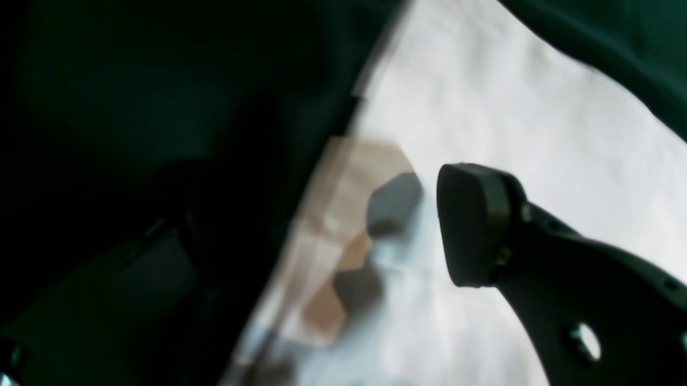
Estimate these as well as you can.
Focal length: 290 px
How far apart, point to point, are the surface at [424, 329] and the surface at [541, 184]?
0.087 metres
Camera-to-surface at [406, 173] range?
0.124 metres
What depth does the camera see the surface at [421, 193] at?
0.123 metres
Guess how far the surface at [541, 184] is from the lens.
0.137 metres
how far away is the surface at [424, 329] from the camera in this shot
0.118 metres
